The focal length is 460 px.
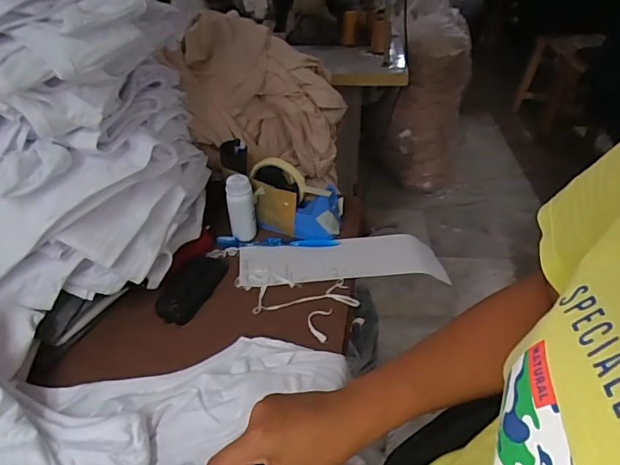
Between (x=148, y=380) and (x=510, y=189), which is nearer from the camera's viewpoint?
(x=148, y=380)

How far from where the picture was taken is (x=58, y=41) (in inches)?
15.86

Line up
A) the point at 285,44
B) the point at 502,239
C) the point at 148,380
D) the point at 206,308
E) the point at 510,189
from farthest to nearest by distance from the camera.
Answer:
1. the point at 510,189
2. the point at 502,239
3. the point at 285,44
4. the point at 206,308
5. the point at 148,380

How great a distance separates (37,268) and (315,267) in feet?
1.122

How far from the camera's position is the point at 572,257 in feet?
1.033

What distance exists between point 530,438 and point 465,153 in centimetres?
203.8

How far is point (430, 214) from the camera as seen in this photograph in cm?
193.8

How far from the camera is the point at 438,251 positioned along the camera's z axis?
1.792 m

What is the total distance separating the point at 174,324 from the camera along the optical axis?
583 mm

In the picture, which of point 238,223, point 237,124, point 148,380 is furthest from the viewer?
point 237,124

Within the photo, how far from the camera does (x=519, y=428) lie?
8.34 inches

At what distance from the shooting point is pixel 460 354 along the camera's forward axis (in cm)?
36.7

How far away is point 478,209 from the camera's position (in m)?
1.971

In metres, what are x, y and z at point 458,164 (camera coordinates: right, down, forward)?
(0.663, -0.306, 2.043)

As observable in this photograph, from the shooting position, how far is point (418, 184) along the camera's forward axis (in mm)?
1970

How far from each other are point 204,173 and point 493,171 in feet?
5.735

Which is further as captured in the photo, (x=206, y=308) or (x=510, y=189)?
(x=510, y=189)

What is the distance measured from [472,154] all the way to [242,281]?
174.3 cm

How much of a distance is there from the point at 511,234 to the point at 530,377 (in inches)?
71.39

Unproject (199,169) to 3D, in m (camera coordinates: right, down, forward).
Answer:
(-0.161, -0.091, 0.668)

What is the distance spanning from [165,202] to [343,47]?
1.080 meters

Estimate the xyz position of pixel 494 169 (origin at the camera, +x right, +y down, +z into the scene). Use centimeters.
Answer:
(85.2, -29.3, 211.8)

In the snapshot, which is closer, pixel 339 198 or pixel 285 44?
pixel 339 198
